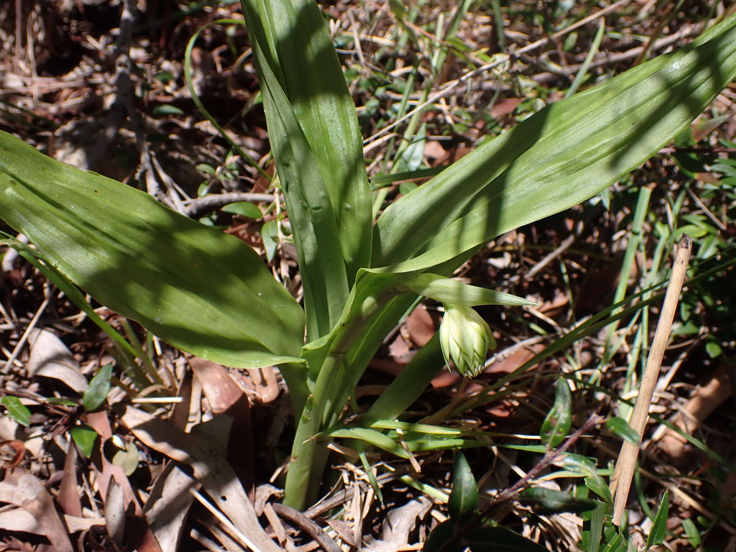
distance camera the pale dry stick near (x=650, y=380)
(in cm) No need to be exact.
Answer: 33 centimetres
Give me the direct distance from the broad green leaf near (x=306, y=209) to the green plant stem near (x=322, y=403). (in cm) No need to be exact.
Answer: 11 centimetres
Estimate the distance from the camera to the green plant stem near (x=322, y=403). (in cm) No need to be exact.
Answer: 36 centimetres
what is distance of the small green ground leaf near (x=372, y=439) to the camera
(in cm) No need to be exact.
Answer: 35 centimetres
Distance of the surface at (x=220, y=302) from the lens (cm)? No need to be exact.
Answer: 33 centimetres
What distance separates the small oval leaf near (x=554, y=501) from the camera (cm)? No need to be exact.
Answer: 35 centimetres
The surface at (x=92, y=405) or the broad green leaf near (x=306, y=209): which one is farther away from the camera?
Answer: The surface at (x=92, y=405)
